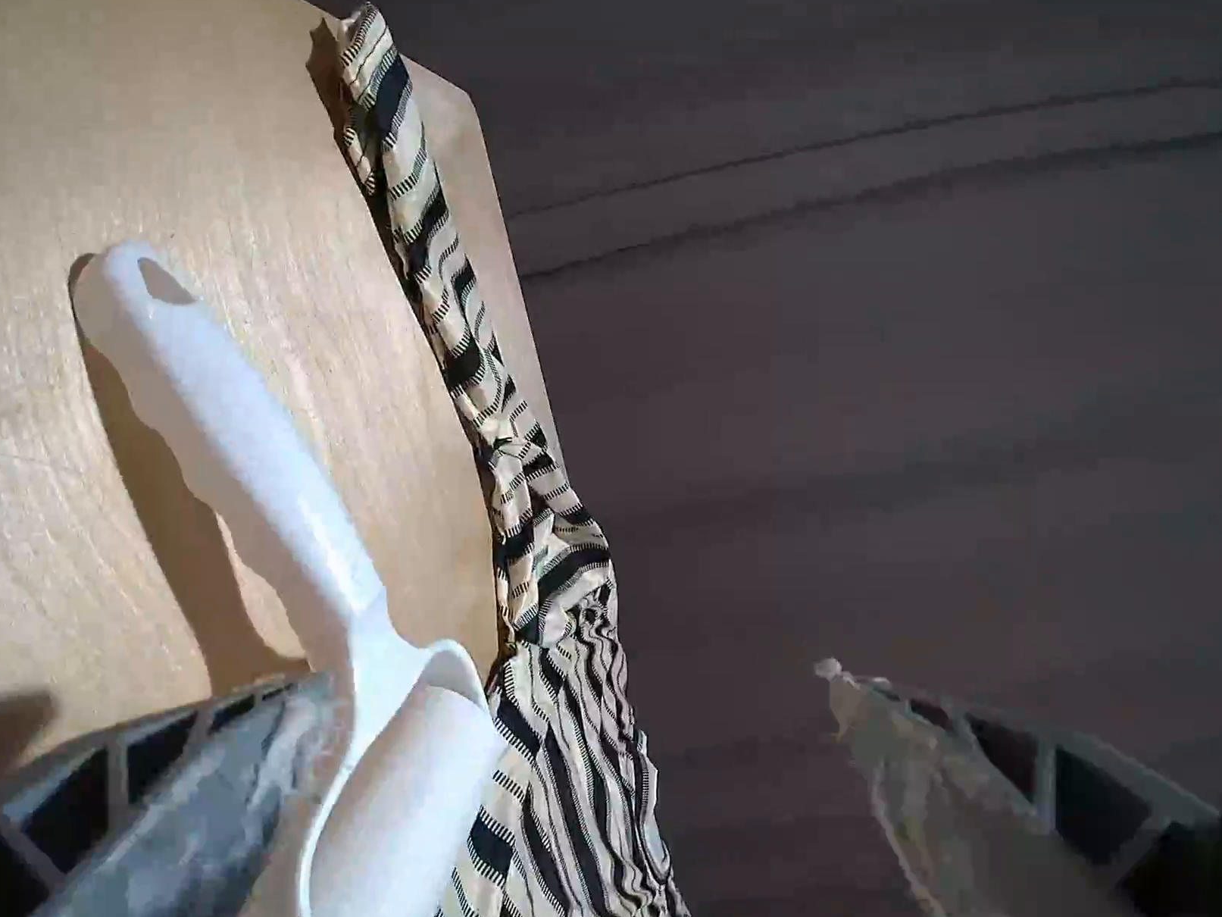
Am I right that the handle at (x=239, y=449) is wider than 1.2 centimetres? Write 1 for yes and 0 for no.
1
Length of the handle at (x=239, y=449)? I need it in cm. Leave out the unit.
10.1
Work out how far the handle at (x=239, y=449) is from the camera's viewpoint. I need it in cm. Leave out the unit.
15.7
